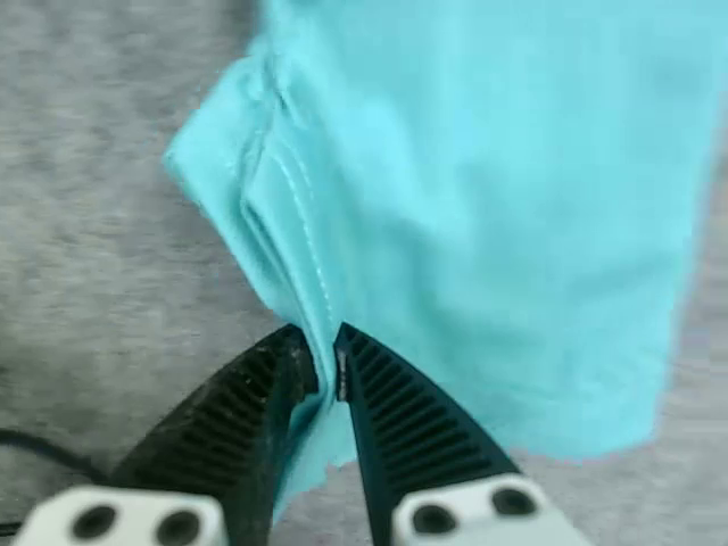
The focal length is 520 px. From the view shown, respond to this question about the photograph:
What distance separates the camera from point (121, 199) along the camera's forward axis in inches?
5.99

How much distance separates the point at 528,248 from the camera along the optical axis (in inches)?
6.89

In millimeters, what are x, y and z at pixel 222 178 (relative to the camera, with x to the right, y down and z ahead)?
(-35, -23, 134)

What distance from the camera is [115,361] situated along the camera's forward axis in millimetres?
174

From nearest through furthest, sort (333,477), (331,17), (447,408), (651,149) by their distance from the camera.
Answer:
(447,408) < (331,17) < (651,149) < (333,477)

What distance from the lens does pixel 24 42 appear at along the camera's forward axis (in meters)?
0.13

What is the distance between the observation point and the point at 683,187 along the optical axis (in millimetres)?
177

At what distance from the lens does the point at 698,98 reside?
0.17 meters

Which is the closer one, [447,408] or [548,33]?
[447,408]

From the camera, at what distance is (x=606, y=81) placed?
0.526 feet

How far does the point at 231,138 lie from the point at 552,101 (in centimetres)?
9.7

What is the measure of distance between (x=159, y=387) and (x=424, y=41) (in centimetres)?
14.2

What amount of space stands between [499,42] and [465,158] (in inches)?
1.33

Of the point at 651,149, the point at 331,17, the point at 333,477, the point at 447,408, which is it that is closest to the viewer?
the point at 447,408

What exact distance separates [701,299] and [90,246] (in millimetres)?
227

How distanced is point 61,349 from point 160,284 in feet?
0.13

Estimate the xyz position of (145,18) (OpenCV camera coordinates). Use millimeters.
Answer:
(-55, -64, 135)

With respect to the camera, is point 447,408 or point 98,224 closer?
point 447,408

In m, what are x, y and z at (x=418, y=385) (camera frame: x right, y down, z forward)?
(0.012, 0.024, 0.106)

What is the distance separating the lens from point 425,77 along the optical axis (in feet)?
0.49

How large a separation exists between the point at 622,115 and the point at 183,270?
0.486 feet

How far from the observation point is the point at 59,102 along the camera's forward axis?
13.8 centimetres

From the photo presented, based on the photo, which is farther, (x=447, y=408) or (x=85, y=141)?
(x=85, y=141)
